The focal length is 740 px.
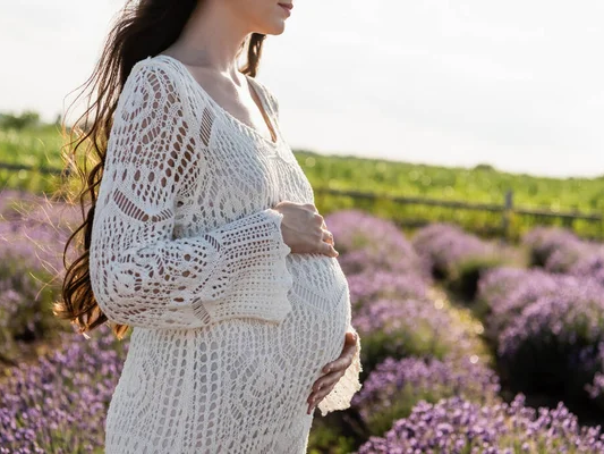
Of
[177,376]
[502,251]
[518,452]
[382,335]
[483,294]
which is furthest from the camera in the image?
[502,251]

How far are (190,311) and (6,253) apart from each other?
5379mm

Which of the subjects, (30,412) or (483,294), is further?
(483,294)

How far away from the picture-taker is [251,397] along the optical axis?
5.27 ft

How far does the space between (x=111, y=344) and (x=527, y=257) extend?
8.14 metres

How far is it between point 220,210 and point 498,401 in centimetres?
305

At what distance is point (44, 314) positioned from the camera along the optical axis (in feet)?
20.0

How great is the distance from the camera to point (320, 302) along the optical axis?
1798mm

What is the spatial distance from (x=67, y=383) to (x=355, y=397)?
170 centimetres

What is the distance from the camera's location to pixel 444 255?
10797 millimetres

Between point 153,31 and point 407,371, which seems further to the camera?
point 407,371

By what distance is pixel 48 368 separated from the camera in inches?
154

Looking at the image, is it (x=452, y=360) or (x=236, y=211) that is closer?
(x=236, y=211)

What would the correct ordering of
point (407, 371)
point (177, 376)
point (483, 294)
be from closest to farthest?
point (177, 376)
point (407, 371)
point (483, 294)

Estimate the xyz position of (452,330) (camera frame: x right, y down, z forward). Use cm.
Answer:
(110, 76, 544)

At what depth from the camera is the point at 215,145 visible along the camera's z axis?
5.18ft

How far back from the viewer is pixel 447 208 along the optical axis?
15.6 metres

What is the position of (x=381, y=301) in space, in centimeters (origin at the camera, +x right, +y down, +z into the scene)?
(63, 59, 586)

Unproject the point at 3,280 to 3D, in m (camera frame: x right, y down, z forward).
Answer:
(-2.42, 0.44, 6.07)

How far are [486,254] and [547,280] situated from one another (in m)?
3.13

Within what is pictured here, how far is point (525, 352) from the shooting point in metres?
5.77

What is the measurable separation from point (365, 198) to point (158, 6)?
13888 millimetres

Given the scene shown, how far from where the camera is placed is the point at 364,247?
901 cm
